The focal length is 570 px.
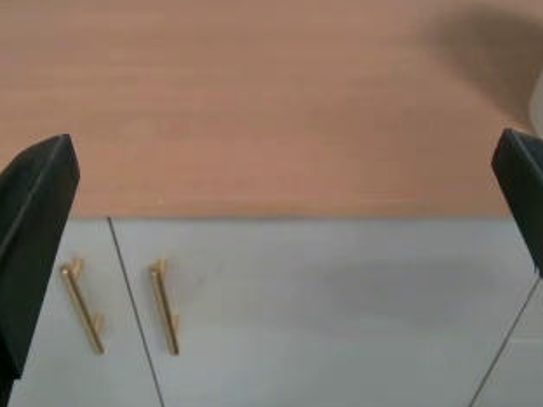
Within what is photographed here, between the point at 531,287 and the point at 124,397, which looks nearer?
the point at 531,287

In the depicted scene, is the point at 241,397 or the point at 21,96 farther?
the point at 241,397

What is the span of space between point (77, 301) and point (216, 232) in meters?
0.17

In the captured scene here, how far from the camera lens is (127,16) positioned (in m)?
0.68

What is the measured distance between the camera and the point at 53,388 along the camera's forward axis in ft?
2.43

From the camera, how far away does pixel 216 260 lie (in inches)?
20.15

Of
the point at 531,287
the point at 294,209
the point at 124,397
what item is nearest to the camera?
the point at 294,209

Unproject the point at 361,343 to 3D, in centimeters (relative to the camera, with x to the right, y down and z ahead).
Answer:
(9.9, 15.8, 64.9)

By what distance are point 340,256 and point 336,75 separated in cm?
19.4

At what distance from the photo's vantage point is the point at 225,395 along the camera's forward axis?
760mm

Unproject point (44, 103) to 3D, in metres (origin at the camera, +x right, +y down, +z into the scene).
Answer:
(-0.228, -0.100, 0.547)

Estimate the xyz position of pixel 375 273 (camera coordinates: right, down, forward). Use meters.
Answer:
(0.096, 0.066, 0.539)

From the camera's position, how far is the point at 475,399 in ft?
2.59

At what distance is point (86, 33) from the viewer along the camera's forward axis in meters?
0.65

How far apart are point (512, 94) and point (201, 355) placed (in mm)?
444

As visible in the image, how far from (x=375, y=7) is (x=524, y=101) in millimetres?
236

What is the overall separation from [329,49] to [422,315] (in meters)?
0.30

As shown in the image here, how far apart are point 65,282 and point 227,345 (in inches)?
8.21

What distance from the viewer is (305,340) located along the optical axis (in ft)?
2.10

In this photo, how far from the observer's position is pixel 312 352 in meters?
0.66

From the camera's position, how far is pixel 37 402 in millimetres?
777

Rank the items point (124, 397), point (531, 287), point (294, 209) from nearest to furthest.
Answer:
point (294, 209) < point (531, 287) < point (124, 397)
